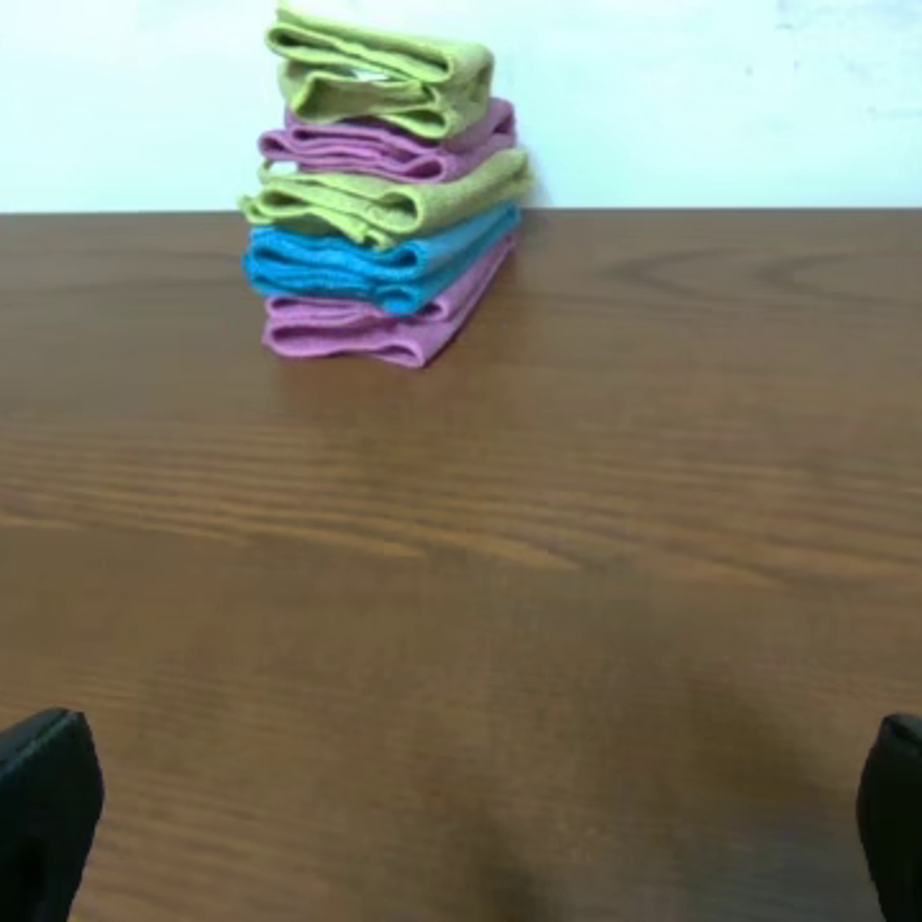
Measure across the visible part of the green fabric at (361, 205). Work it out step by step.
Actual size ≈ 17.3 cm
Edges: (247, 215), (526, 192)
Size in pixels = √((526 − 247)² + (215 − 192)²) = 280 px
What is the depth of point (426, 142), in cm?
44.1
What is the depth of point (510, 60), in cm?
57.6
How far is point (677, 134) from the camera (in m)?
0.582
